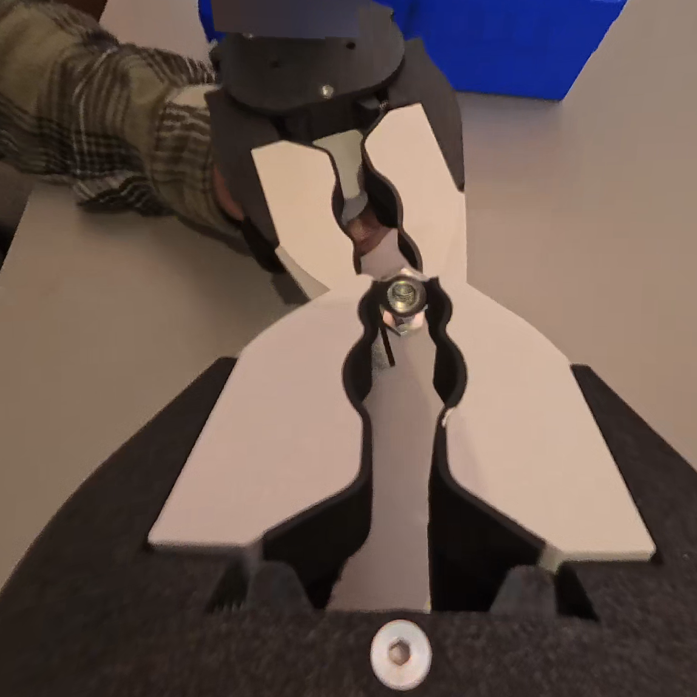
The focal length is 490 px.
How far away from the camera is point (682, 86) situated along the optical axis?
38.0cm

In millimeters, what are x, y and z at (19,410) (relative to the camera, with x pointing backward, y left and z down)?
(-303, 181, 32)

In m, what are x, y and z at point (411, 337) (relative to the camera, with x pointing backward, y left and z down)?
(-0.311, -0.044, -0.009)

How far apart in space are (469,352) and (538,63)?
1.146 ft

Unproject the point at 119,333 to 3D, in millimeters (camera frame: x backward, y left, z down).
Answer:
(-318, 135, -12)

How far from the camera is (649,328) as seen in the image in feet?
1.009

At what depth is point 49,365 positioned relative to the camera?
1.023ft

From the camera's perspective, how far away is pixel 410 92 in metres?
0.179

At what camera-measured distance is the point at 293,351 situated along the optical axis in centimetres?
9.9

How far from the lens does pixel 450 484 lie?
71 millimetres

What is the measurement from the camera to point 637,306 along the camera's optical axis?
313mm

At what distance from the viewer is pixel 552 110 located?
37.3 centimetres

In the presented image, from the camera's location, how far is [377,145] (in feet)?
0.574
